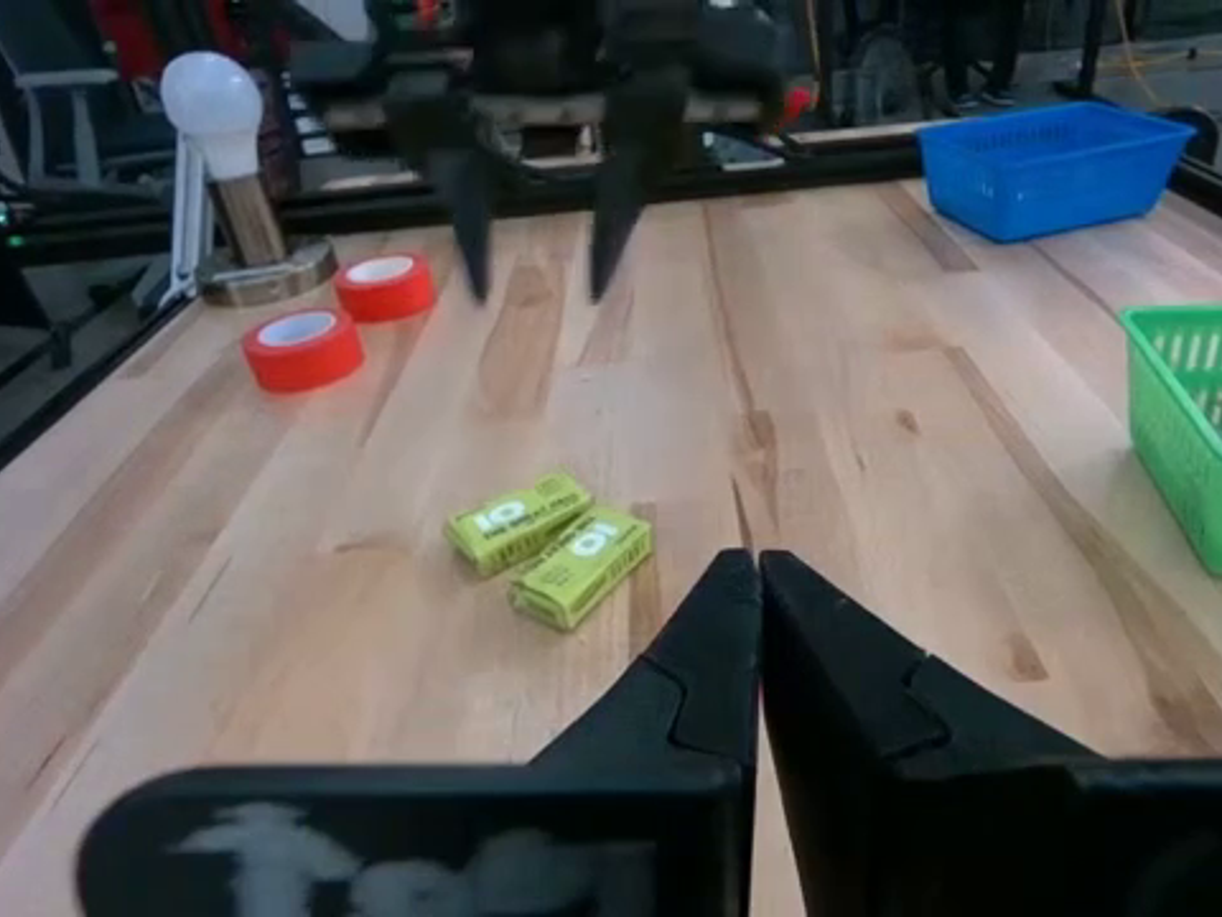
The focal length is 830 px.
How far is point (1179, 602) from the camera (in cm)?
27.5
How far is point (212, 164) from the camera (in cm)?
54.4
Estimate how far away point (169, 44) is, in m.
0.574
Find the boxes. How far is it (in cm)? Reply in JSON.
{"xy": [551, 551], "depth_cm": 30.1}
